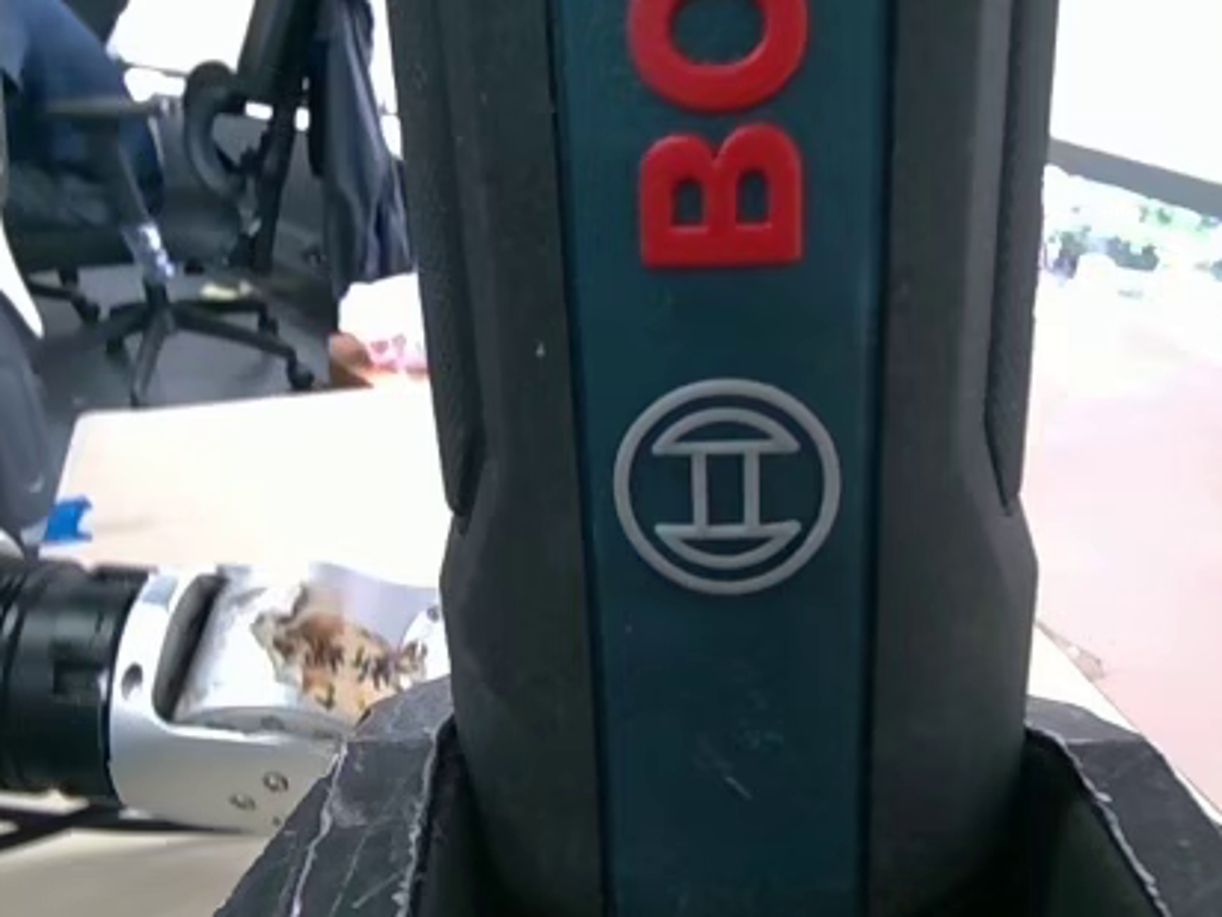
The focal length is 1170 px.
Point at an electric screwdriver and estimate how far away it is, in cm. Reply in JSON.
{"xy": [731, 114], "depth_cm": 5.7}
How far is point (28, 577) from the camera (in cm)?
27.1
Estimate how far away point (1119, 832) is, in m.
0.067
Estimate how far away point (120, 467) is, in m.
0.590
